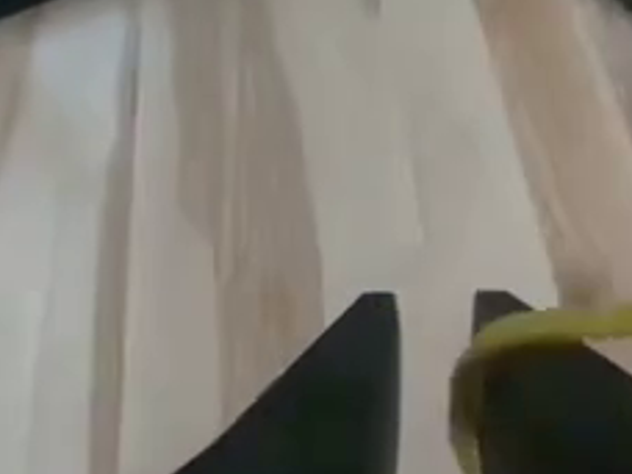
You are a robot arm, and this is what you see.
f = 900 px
Q: what is distance of the surface at [383, 342] to the camera
A: about 9.0 cm
Q: Estimate how far from the lens the surface at [492, 48] is.
A: about 39.2 cm
Q: For this image, determine the depth of the surface at [212, 389].
A: about 35.8 cm
Q: Compared with the surface at [15, 214], is the surface at [580, 378] closer to the camera? Write 1 for yes and 0 for no.
A: 1
